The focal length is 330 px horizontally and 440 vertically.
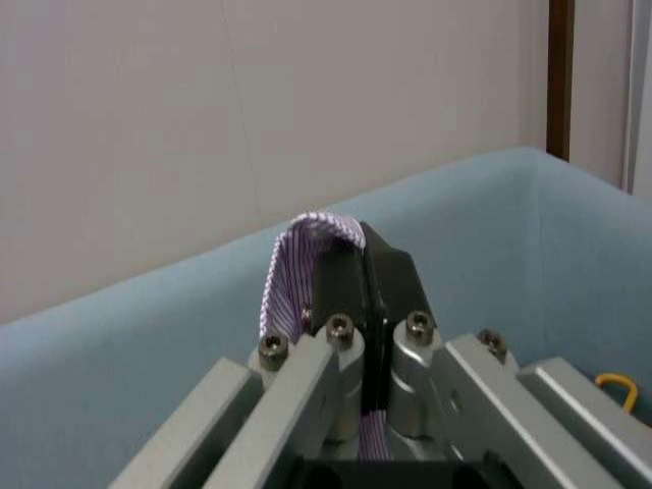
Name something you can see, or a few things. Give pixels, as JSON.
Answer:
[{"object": "striped fabric", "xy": [306, 245]}]

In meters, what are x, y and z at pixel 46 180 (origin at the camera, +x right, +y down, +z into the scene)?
(-0.431, -0.077, 0.506)

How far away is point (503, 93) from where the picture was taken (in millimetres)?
812

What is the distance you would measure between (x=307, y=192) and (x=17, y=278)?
1.616 ft

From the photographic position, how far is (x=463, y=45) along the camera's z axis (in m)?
0.72

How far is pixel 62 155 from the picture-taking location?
0.51 metres

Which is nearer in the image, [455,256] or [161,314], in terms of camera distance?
[161,314]

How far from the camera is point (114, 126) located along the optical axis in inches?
20.70

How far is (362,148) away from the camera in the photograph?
2.247 ft

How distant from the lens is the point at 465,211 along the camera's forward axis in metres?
0.69

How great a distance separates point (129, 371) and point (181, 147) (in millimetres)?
286

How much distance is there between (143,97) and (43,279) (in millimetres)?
275

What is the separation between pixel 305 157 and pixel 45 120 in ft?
1.36

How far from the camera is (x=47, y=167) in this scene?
50.3cm

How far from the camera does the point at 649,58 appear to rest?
0.92 m

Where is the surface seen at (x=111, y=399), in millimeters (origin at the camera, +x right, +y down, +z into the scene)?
(-311, 169, 479)

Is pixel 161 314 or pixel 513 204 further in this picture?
pixel 513 204
